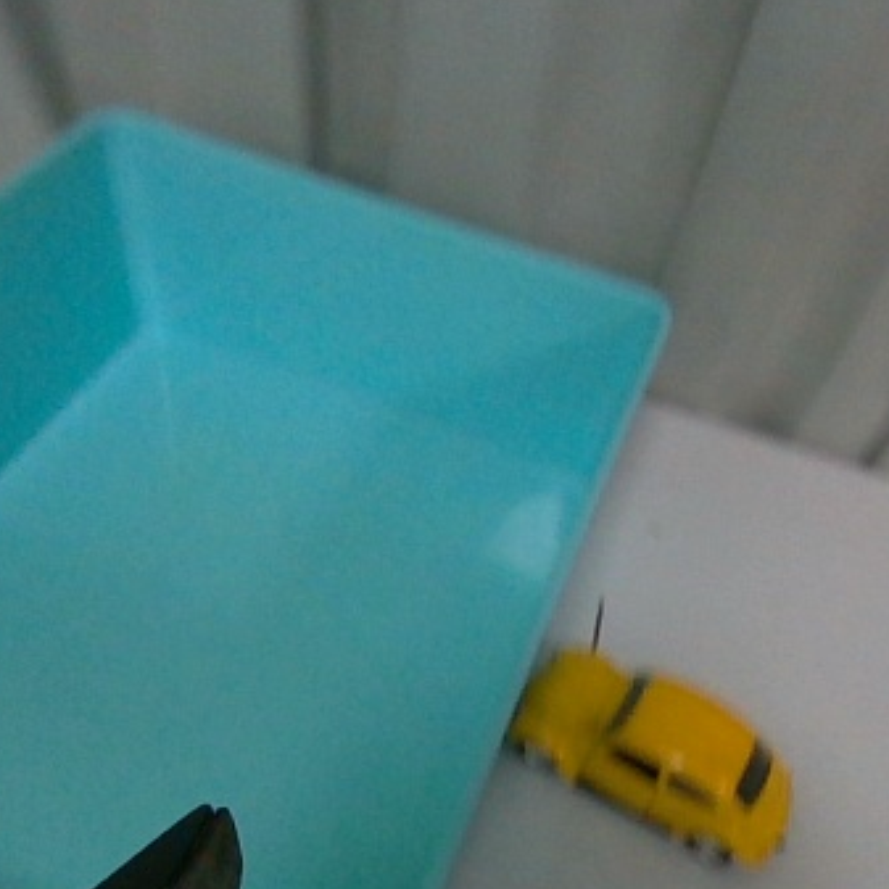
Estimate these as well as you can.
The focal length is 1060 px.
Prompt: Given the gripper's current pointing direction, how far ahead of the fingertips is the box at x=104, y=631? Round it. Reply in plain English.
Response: The approach-axis offset between the TCP and the box at x=104, y=631 is 25 cm.

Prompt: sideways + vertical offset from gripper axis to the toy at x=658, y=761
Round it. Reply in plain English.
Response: To center the toy at x=658, y=761 on the tool axis, the gripper moves 3 cm to the right and 16 cm down.

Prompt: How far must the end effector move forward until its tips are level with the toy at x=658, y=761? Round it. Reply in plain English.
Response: Depth-wise, along the approach, the toy at x=658, y=761 lies in front of the fingers by 20 cm.

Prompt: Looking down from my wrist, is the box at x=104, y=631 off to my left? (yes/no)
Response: yes

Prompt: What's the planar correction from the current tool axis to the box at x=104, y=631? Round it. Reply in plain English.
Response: Aligning the claw with the box at x=104, y=631 in the gripper's own frame takes 17 cm to the left and 13 cm down.

